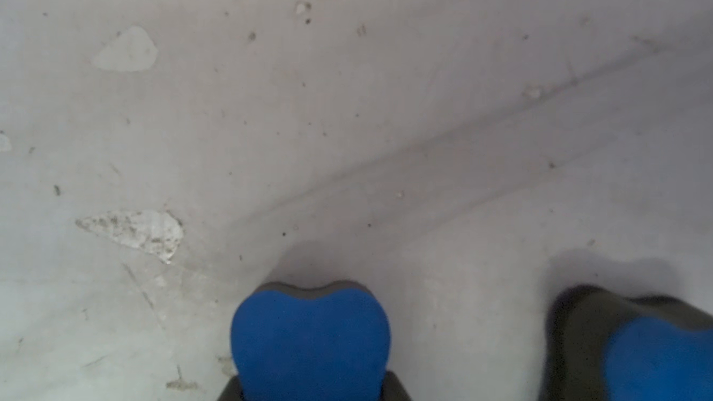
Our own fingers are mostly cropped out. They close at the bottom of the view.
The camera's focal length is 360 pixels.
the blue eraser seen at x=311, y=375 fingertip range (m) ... 0.016
